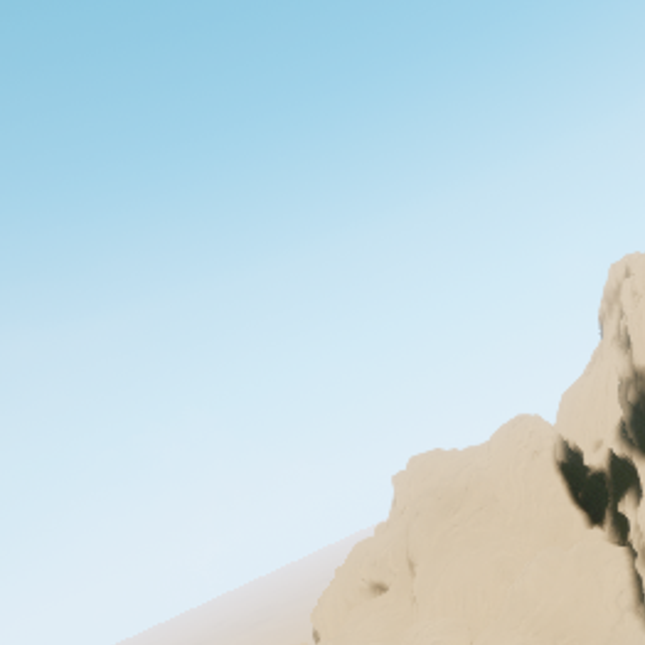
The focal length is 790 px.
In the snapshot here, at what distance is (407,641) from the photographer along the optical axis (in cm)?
8690

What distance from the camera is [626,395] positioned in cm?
7469

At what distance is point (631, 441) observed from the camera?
77339 mm

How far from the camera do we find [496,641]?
80.6 metres

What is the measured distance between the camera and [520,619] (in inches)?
3223

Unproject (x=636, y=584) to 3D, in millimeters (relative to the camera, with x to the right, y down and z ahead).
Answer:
(31028, 24955, 77676)

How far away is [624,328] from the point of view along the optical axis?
2896 inches

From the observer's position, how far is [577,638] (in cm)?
7747

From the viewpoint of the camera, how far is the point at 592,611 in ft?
258

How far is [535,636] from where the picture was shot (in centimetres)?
7913
